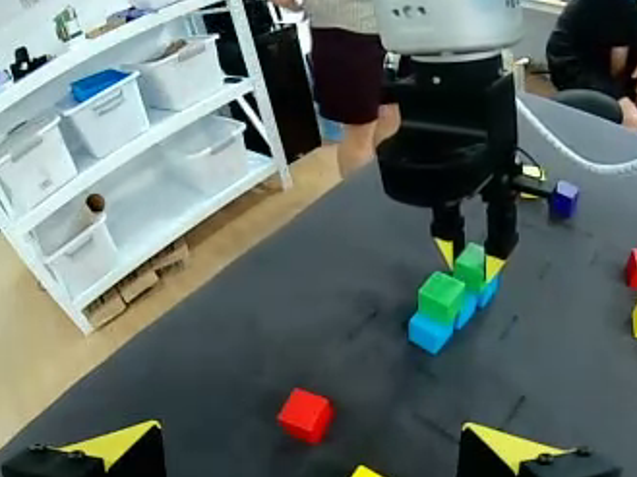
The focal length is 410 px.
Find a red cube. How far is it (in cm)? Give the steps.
Location: (304, 415)
Endpoints: (283, 405), (327, 425)
Size in pixels = sqrt((327 - 283)^2 + (425 - 405)^2) = 48 px
True size ≈ 3.8 cm
Distance = focal length * true size / size in pixels = 410 * 3.8 / 48 = 32.5 cm
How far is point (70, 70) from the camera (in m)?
1.343
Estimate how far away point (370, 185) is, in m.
0.545
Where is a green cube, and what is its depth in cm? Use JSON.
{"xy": [442, 291], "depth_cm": 32.3}
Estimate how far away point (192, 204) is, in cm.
168.2
